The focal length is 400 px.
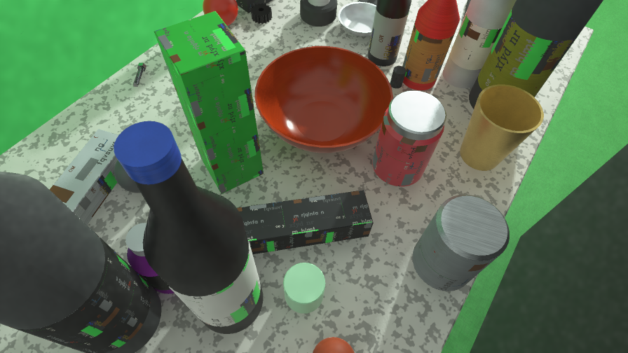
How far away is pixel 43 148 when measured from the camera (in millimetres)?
567

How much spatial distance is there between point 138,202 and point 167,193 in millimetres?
336

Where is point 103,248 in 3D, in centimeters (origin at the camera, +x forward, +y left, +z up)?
(32.7, 17.4, -5.9)

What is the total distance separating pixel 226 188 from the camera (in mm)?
529

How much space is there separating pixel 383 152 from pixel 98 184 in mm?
366

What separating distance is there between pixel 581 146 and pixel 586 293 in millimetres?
1066

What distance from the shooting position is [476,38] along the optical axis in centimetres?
57.6

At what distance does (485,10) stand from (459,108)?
14.9 cm

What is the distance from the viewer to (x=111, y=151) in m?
0.521

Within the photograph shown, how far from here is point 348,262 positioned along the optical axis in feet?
1.604

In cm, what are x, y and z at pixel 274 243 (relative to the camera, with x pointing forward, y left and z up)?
(47.3, 4.7, -8.0)

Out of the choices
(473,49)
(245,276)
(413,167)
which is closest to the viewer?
(245,276)

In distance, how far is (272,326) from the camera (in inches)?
17.56

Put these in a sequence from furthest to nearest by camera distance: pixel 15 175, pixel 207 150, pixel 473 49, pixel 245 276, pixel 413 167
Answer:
pixel 473 49, pixel 413 167, pixel 207 150, pixel 245 276, pixel 15 175

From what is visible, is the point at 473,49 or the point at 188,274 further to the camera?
the point at 473,49

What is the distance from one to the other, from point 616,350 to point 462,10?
0.615 metres

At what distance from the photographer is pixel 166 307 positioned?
17.87 inches

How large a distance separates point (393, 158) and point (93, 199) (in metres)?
0.384

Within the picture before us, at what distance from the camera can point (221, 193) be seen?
53.4cm

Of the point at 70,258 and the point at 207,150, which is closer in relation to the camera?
the point at 70,258

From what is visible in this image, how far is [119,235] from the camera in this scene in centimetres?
49.9

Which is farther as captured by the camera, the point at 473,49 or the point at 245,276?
the point at 473,49

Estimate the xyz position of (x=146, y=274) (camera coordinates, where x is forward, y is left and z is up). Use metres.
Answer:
(0.402, 0.171, -0.099)
